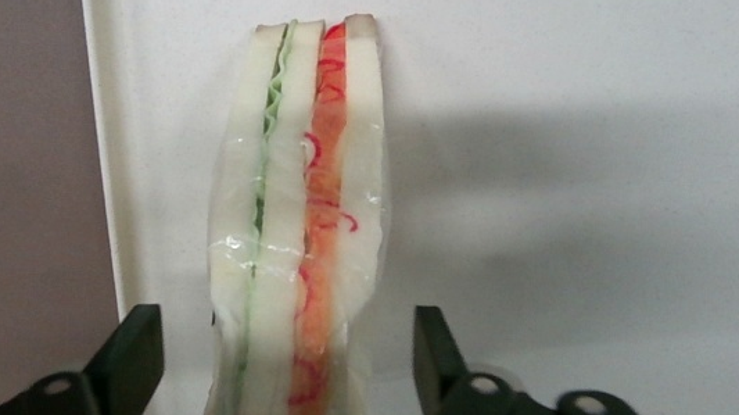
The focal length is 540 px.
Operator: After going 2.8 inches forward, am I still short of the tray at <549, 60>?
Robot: no
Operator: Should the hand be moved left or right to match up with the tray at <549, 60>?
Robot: right
